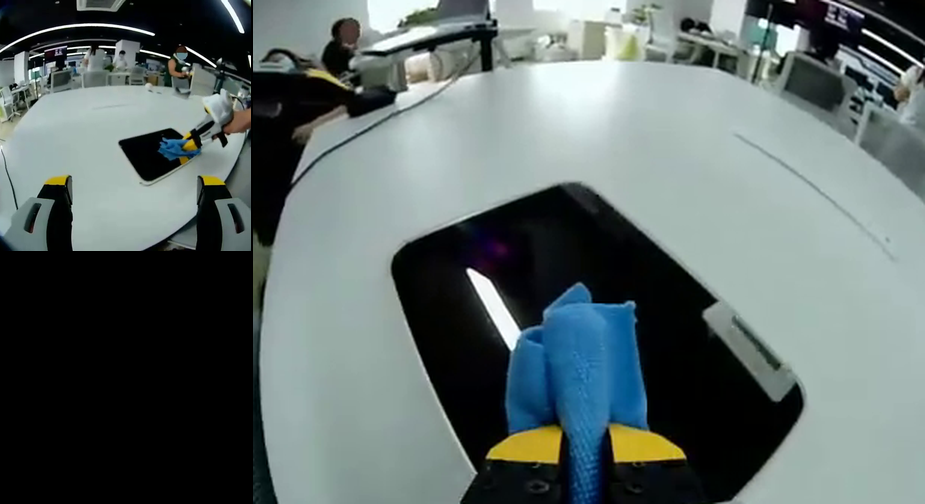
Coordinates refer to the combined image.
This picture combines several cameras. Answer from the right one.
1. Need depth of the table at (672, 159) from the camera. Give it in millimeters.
317 mm.
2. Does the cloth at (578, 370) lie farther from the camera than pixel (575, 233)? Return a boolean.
False
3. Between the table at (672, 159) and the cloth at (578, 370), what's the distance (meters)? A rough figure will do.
I get 0.27 m.
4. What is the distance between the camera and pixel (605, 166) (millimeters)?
Estimated at 289 mm.
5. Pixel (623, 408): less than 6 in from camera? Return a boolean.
True
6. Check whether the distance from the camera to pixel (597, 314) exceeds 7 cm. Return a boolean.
True
